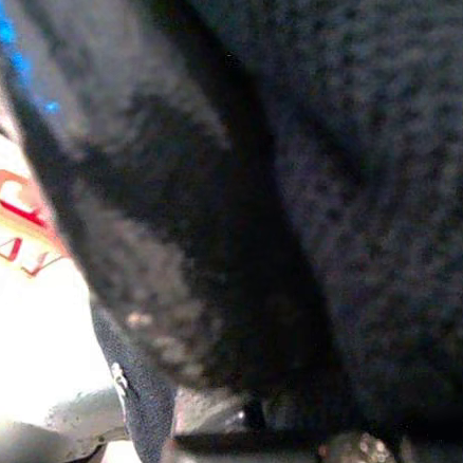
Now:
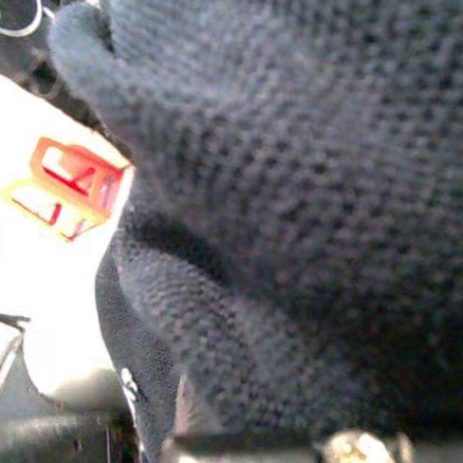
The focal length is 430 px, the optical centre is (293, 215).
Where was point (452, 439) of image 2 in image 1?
on the gripper
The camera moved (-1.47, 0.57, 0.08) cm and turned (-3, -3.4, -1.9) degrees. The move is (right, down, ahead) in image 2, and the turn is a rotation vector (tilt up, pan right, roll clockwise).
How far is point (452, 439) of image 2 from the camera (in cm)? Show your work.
Match in image 1: it moves with the camera, so can't triangulate
Depth by eye ~ 6.6 cm
